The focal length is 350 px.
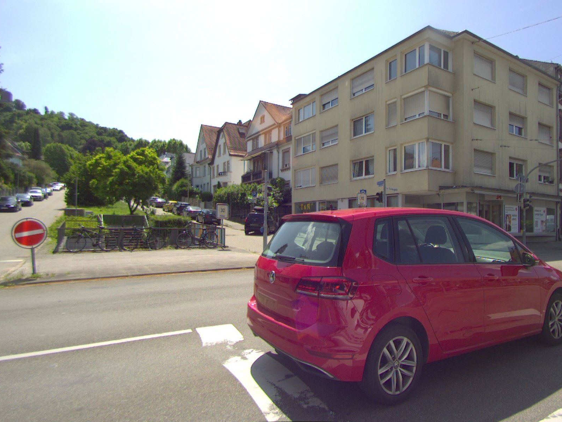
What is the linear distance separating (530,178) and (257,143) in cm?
3045

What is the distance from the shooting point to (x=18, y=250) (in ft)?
47.8

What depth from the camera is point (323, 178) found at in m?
28.6

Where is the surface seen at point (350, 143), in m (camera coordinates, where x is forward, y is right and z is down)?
(25.41, 5.18, -4.80)

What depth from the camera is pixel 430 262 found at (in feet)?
9.99

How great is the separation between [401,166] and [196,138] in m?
54.1

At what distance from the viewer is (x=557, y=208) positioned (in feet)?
91.7

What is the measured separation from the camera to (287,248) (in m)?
2.57

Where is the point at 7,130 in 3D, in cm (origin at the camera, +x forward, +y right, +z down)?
(4205, -3149, -890)

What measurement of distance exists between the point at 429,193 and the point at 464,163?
271 centimetres

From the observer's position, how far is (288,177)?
38355mm

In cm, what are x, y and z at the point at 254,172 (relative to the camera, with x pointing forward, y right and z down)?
(4299, -321, -456)

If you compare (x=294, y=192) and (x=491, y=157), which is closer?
(x=491, y=157)

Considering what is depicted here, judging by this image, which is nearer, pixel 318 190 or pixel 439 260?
pixel 439 260

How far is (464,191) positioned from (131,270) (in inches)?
722

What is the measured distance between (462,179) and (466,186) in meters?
1.83

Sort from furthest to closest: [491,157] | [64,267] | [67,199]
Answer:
[67,199] > [491,157] > [64,267]

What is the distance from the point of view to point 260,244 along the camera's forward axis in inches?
149

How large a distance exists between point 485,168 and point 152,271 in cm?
2154

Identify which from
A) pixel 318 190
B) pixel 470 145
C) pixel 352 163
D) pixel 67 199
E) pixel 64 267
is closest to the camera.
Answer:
pixel 64 267

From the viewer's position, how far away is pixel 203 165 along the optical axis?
66459 mm

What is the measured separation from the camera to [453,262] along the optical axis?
10.3 ft

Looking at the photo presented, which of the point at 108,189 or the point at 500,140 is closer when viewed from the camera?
the point at 500,140
